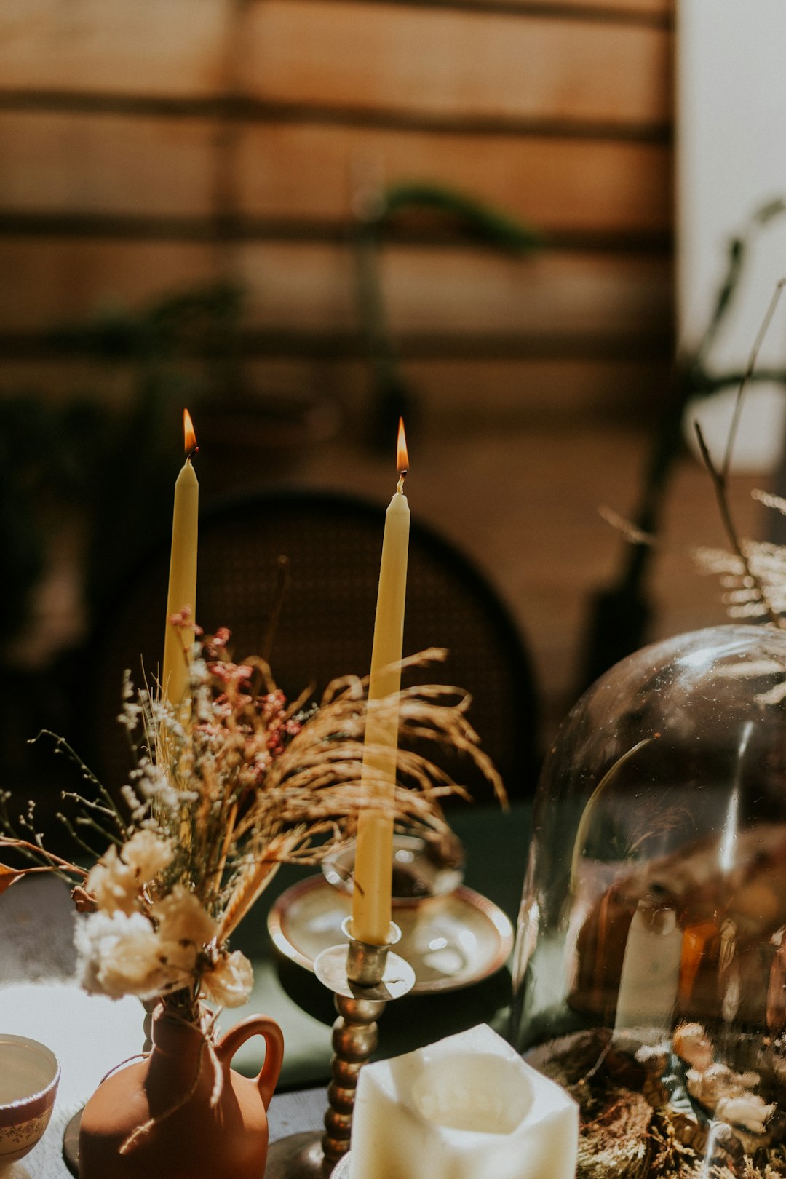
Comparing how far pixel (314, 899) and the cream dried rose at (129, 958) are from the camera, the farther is pixel (314, 899).
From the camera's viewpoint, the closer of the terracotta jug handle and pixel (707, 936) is the terracotta jug handle.
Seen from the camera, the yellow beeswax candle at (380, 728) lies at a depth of 0.85 meters.
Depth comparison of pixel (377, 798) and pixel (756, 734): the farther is pixel (756, 734).
